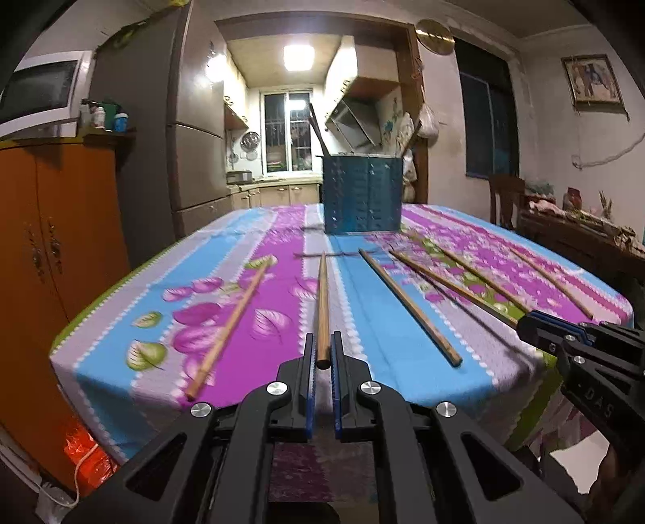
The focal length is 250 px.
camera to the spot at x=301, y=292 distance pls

About 243 millimetres.

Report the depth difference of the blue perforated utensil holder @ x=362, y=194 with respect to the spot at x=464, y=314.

About 220 millimetres.

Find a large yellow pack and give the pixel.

I can't tell, because I don't see any large yellow pack.

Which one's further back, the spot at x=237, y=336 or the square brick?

The camera can't see the square brick from here.

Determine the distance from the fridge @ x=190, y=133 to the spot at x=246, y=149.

About 2758 millimetres.

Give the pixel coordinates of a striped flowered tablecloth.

x=363, y=323

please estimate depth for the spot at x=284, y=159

About 3479 millimetres.

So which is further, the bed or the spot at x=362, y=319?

I don't see the bed anywhere in the frame.

